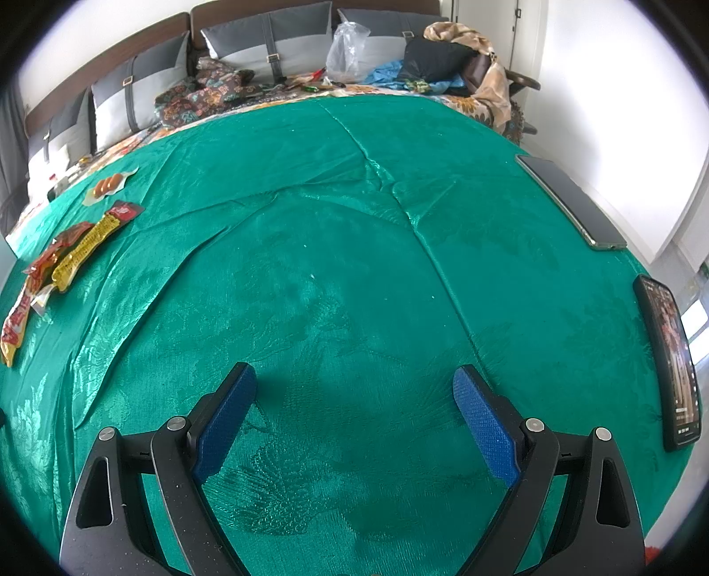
How far from the camera would you say pixel (x=256, y=487) is? Roughly is fine. Don't use digits.
Answer: Nine centimetres.
Give me the depth of pixel (x=369, y=61). Roughly is fine. Don't use digits.
Answer: Eighty-six centimetres.
How far away does pixel (x=511, y=480) sit from the point where this was shot? Roughly is fine. Don't use digits.
Answer: Five centimetres.
Is the distance from the camera to pixel (x=433, y=90) smaller than the distance from the camera to pixel (x=525, y=304)? Return a boolean.
Answer: False
Compute the depth of pixel (x=408, y=450) in camera coordinates. Roughly is fine. Don't use digits.
Answer: Ten centimetres.
What's the distance to pixel (x=274, y=309) from the camera position? Roughly is fine. Don't use digits.
Answer: Fourteen centimetres.
